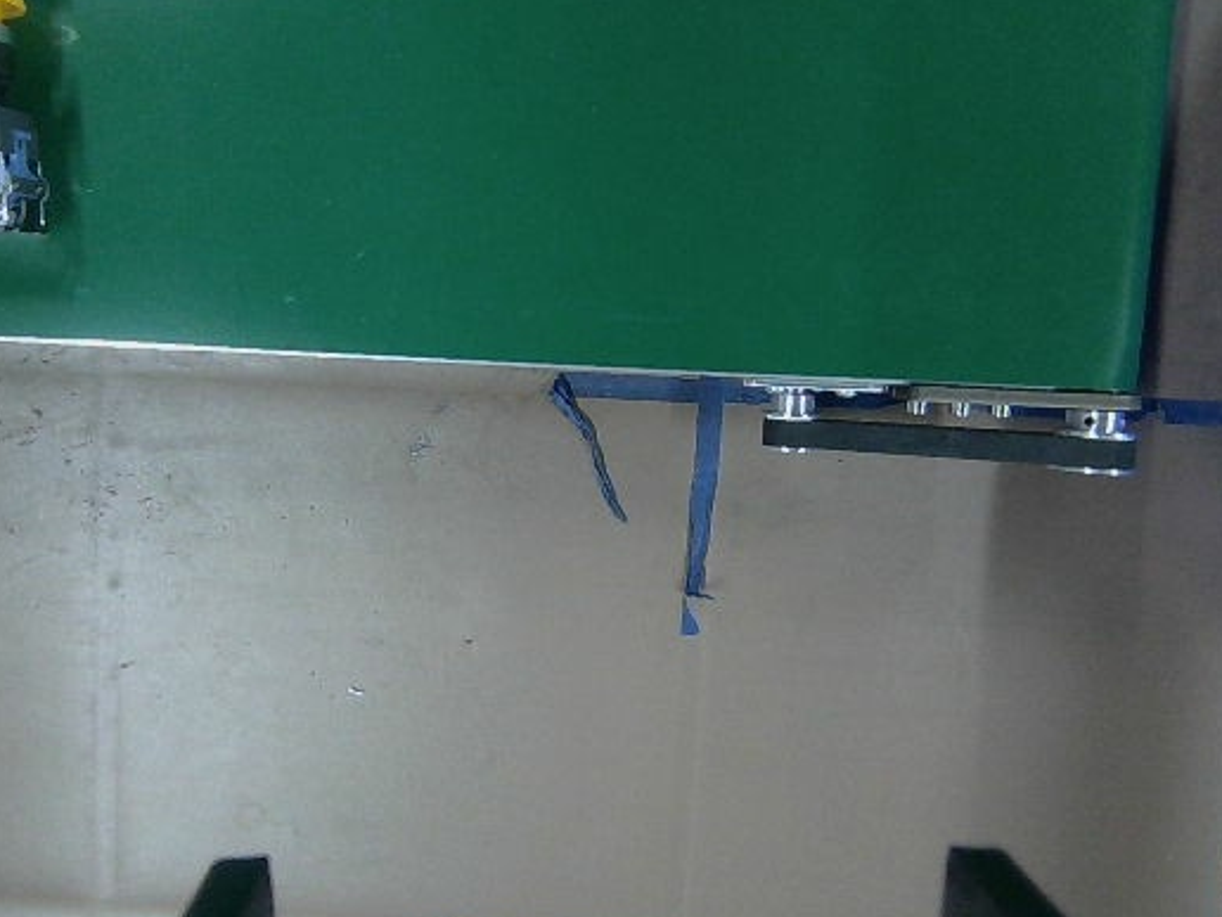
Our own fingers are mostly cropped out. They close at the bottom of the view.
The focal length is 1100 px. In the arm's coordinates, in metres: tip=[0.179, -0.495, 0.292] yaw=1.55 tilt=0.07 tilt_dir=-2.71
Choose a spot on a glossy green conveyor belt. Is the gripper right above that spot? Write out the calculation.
Glossy green conveyor belt: pixel (723, 143)
Spot straight below the gripper: (574, 584)
Gap right in the picture ≈ 0.052 m
Gap up in the picture ≈ 0.160 m
Picture right, in the arm's axes = (cos(yaw), sin(yaw)) = (cos(1.55), sin(1.55)) = (0.021, 1.000)
Picture up, in the arm's axes = (-sin(yaw), cos(yaw)) = (-1.000, 0.021)
Move = gap right * picture right + gap up * picture up = 0.052 * (0.021, 1.000) + 0.160 * (-1.000, 0.021) = (-0.159, 0.055) m
New position = tip + move = (0.179, -0.495) + (-0.159, 0.055) = (0.020, -0.440) m
Distance to move = sqrt((-0.159)^2 + 0.055^2) = 0.168 m
Lined up (within 0.02 m)? 0.168 >= 0.02, so no
